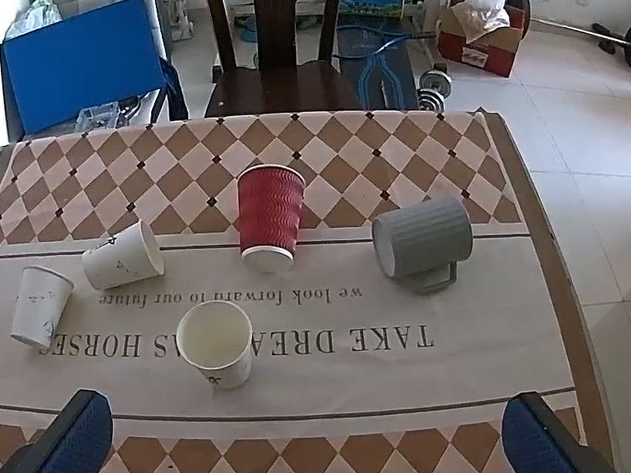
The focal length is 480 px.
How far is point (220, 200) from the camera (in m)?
0.668
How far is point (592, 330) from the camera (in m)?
1.316
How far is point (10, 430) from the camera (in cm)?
47.7
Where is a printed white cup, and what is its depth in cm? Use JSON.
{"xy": [127, 256], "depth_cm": 54.5}
